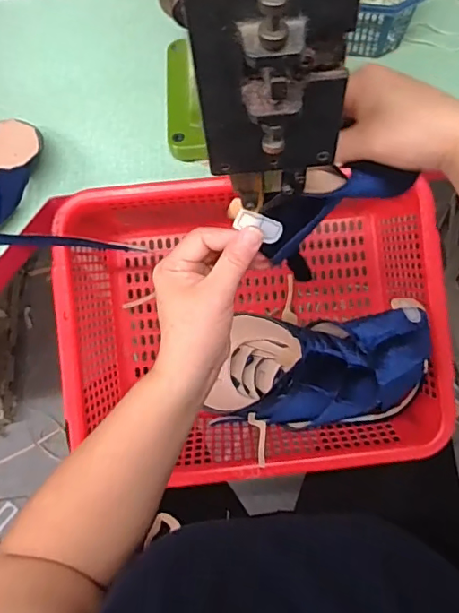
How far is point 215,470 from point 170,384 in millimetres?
256

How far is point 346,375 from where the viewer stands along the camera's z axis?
0.586 m

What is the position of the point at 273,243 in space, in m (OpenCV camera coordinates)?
(0.032, -0.046, 0.376)

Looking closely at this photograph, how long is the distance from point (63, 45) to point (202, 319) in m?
0.504

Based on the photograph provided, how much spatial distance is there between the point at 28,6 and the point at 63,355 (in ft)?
1.606

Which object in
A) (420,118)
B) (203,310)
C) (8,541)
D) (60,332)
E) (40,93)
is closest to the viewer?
(420,118)

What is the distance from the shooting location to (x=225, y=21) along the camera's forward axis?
21.7cm

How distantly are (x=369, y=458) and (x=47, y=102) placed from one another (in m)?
0.566

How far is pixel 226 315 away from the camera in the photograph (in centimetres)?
37.2

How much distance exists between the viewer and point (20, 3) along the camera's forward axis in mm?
702

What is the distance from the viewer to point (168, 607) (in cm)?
30.0

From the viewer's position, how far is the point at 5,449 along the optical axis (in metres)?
1.224

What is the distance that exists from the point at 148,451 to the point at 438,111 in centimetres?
30.5

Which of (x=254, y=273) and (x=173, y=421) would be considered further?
(x=254, y=273)

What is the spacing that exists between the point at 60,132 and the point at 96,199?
0.113 m

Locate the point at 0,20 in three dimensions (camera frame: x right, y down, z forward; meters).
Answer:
(-0.313, -0.392, 0.691)

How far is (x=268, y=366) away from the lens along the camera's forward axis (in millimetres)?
668

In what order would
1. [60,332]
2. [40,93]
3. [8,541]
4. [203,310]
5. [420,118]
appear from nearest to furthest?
[420,118], [203,310], [8,541], [60,332], [40,93]

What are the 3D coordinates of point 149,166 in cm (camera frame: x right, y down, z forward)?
(-9.0, -15.9, 58.4)

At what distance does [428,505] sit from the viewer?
0.642 m

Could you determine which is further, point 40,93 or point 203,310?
point 40,93

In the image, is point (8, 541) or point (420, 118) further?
point (8, 541)

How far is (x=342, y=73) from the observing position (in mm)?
249
